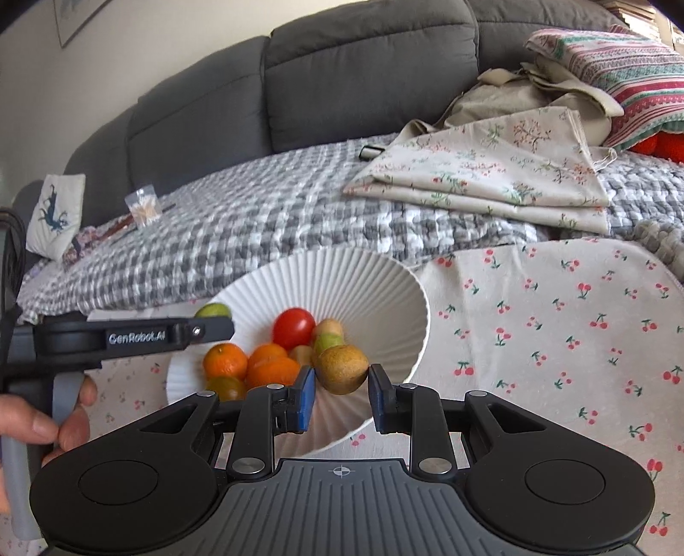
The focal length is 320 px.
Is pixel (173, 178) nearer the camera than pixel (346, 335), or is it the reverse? Pixel (346, 335)
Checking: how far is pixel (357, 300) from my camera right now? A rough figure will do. Around 27 centimeters
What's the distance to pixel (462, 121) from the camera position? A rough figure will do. Around 47 centimeters
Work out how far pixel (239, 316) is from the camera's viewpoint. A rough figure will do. Around 30 centimeters
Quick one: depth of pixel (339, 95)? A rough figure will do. Around 67 centimeters
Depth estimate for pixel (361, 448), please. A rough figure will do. Around 19 centimeters
